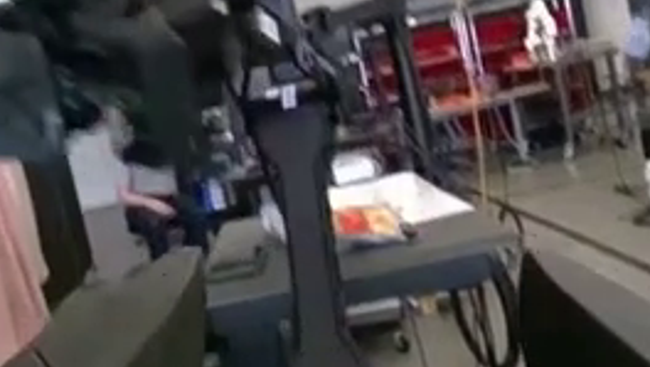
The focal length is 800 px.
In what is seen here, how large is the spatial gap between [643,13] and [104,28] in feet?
17.191

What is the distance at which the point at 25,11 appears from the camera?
14.01 inches

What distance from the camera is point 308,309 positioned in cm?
67.5

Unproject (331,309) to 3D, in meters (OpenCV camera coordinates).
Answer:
(0.004, 0.105, 0.673)

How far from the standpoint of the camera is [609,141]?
17.107 ft

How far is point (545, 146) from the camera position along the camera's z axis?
523.3 centimetres

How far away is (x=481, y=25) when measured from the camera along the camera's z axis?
198.34 inches

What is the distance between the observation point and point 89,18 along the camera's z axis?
0.350m

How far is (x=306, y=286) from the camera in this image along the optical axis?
0.678 metres

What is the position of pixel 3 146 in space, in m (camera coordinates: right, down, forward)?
(-0.136, -0.016, 0.329)

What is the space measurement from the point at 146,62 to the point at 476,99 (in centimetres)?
494.0

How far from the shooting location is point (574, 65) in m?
5.145

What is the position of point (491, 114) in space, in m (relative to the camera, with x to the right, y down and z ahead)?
(1.066, -0.450, 5.175)

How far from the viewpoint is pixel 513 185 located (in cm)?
531.1

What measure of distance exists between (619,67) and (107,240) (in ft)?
11.440
